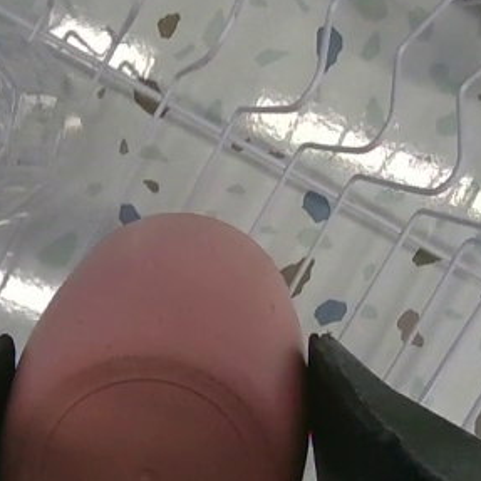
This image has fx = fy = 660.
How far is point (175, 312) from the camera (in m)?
0.125
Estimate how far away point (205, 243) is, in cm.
15.6
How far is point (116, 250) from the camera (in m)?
0.154
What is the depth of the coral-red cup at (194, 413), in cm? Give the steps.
Actual size ≈ 5.4 cm
Endpoints: (7, 413), (304, 413)
Apparent size = 304 - 7 = 297 px
Distance from the camera = focal length · actual size / apparent size = 660 · 5.4 / 297 = 12.0 cm
